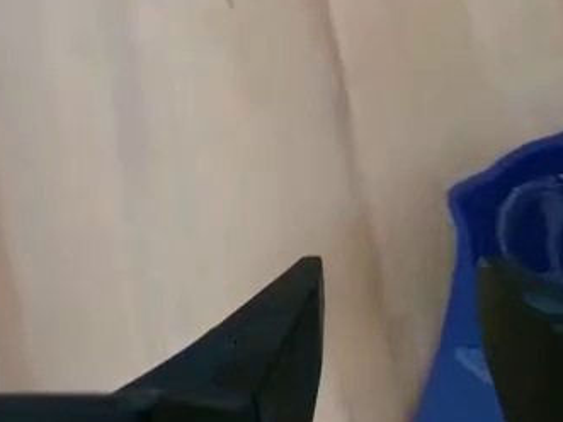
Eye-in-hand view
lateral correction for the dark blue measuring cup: 36 millimeters right.
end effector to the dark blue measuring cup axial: 35 millimeters.
